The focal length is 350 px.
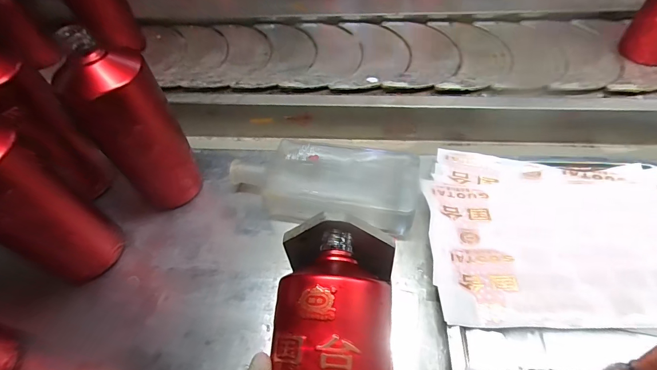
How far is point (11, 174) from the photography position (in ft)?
1.031

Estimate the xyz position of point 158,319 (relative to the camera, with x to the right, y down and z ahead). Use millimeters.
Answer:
(-180, 142, 370)

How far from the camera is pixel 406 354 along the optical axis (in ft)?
1.084

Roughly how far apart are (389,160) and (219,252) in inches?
9.04

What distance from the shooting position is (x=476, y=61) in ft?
1.813

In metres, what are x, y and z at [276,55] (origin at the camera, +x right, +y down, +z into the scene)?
(-0.092, -0.228, 0.613)

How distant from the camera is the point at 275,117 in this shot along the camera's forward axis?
517 mm

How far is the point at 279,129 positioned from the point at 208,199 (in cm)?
14.4

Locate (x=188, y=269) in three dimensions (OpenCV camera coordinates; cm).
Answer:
(-16.1, 9.6, 39.9)

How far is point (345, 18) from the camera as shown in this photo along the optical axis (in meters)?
0.649

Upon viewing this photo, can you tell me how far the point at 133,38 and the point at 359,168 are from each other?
514 mm

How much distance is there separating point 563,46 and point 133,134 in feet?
2.055

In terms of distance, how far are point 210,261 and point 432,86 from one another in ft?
1.286

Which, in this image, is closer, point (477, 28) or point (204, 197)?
point (204, 197)

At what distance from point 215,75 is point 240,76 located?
0.151 feet

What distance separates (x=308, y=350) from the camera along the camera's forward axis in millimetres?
213

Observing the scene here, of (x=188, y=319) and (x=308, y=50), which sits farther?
(x=308, y=50)

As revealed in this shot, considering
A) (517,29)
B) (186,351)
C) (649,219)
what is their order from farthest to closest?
(517,29) → (649,219) → (186,351)

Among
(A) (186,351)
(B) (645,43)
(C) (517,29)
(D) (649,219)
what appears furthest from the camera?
(C) (517,29)

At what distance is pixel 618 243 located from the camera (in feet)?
1.235

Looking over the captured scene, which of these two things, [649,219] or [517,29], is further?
[517,29]

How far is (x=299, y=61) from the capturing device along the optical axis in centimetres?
59.4

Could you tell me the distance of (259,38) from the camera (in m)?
0.646
